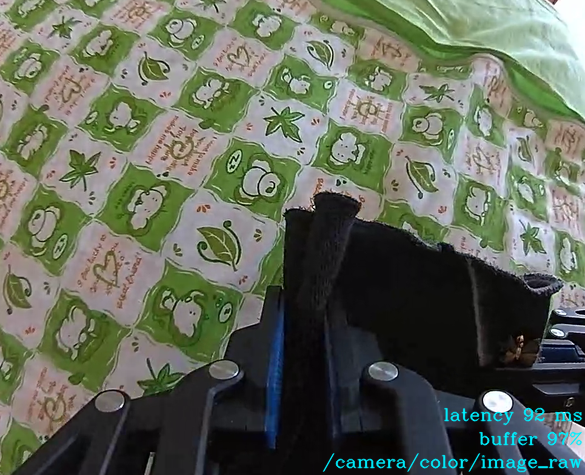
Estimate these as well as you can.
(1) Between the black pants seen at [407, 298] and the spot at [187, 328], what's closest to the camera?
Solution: black pants seen at [407, 298]
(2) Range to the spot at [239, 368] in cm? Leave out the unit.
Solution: 8.5
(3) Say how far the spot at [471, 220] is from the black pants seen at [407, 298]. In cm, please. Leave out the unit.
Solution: 12.3
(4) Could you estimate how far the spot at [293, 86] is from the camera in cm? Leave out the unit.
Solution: 22.9
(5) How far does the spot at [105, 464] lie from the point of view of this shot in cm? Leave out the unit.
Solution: 5.4
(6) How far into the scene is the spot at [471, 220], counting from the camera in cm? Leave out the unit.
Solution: 21.0
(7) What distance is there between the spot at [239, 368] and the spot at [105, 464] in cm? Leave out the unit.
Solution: 4.0
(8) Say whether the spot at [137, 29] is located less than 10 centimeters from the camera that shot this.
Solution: nope
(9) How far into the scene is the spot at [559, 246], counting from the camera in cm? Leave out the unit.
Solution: 22.3
